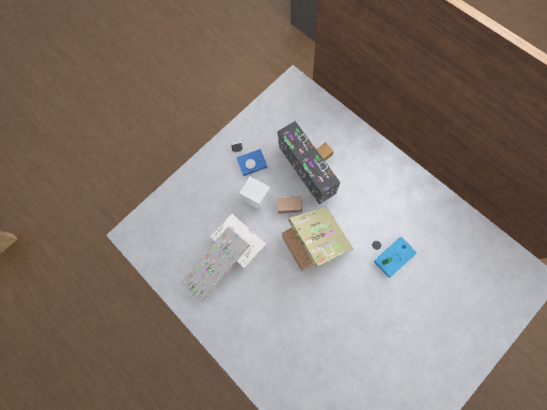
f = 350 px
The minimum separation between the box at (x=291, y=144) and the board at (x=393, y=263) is 20.3cm.
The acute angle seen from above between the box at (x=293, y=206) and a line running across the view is 3 degrees.
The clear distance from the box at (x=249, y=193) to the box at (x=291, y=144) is 9.7cm.
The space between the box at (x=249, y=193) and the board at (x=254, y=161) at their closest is 3.3cm.
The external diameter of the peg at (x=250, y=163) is 2.9cm.
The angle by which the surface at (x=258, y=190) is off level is 0 degrees.
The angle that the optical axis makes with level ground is 74 degrees.
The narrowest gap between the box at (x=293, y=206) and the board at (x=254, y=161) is 10.4cm.
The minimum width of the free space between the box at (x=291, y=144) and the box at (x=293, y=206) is 3.3cm.
